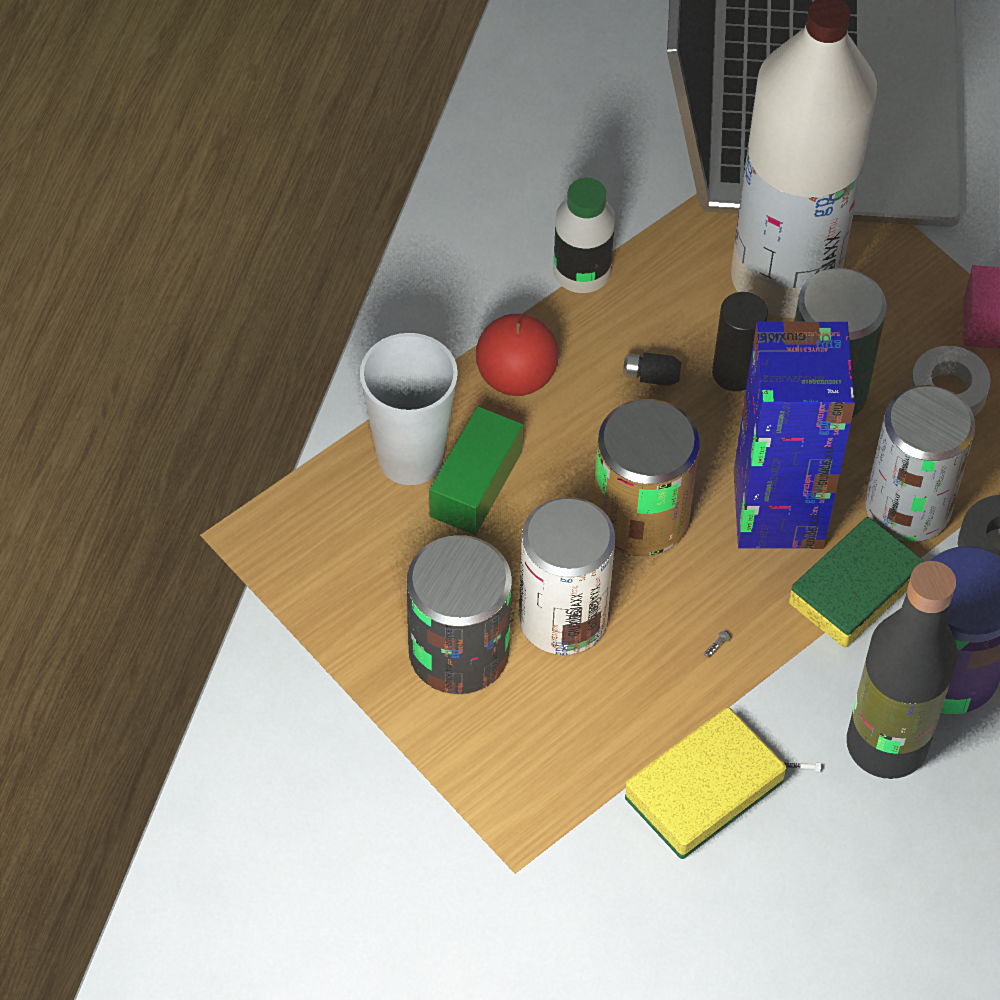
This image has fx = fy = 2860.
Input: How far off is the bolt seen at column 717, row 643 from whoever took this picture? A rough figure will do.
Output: 2.1 m
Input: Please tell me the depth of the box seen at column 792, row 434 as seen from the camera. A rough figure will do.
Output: 2.0 m
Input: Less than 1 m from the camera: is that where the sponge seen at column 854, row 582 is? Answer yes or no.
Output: no
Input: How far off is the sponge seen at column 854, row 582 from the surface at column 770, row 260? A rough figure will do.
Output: 0.3 m
